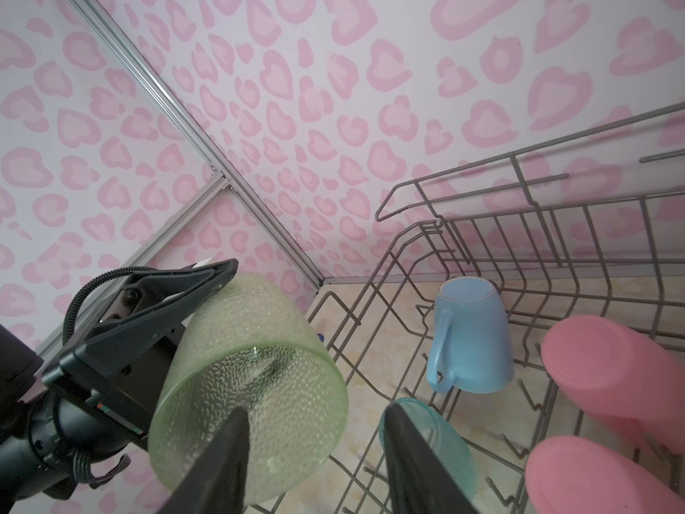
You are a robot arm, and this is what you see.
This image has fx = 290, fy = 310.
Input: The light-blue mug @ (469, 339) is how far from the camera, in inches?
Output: Roughly 12.8 in.
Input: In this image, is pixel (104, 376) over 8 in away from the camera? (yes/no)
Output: No
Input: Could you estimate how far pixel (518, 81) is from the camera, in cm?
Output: It's 35.5 cm away.
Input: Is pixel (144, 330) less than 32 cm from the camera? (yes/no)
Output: Yes
